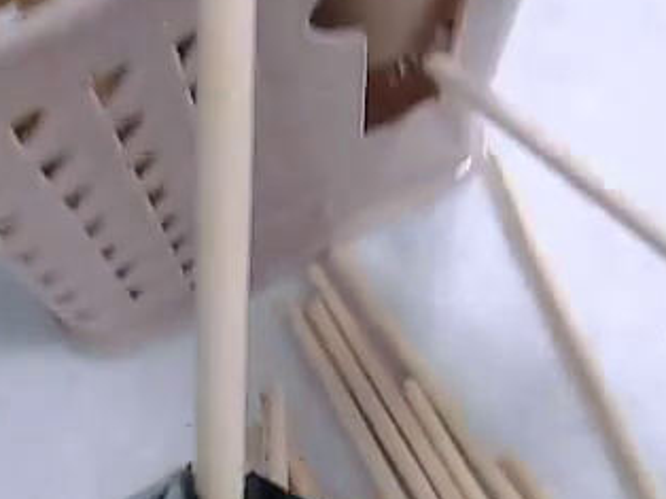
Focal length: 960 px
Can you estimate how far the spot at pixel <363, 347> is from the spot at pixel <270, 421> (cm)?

~3.7 cm

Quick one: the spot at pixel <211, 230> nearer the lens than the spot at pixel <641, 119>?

yes

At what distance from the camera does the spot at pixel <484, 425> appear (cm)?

~28.6 cm

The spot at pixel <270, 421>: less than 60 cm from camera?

yes

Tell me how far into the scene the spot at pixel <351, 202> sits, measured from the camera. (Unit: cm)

~28.6 cm

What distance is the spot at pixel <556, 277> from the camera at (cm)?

~30.3 cm

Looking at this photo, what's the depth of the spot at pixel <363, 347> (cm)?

~29.8 cm

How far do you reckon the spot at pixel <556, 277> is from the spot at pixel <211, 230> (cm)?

~19.7 cm

